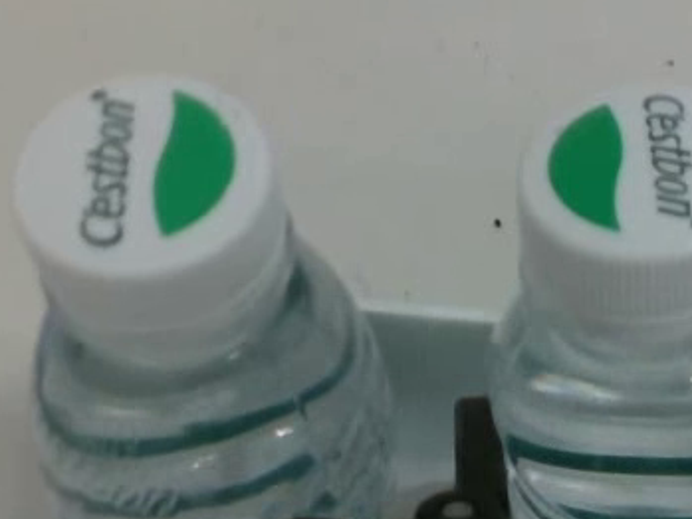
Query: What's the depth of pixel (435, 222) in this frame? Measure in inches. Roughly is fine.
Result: Approx. 14 in.
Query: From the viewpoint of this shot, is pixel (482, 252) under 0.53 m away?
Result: Yes.
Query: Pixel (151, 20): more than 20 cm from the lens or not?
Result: Yes.
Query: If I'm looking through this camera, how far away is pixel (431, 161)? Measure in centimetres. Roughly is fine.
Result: Approx. 37 cm.
